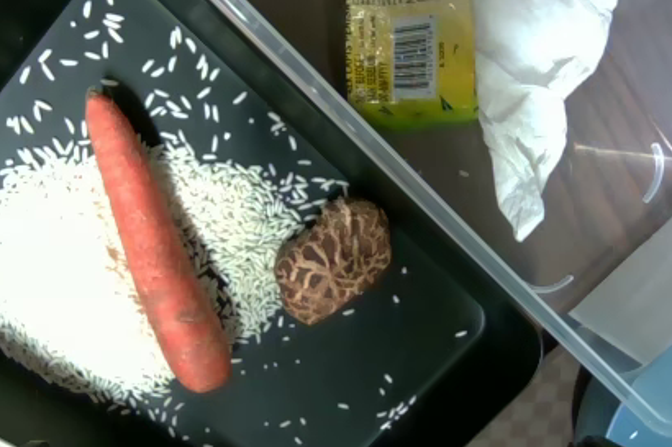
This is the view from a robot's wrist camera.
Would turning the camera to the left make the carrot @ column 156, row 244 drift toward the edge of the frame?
No.
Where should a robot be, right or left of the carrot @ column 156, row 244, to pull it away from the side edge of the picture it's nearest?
Right.
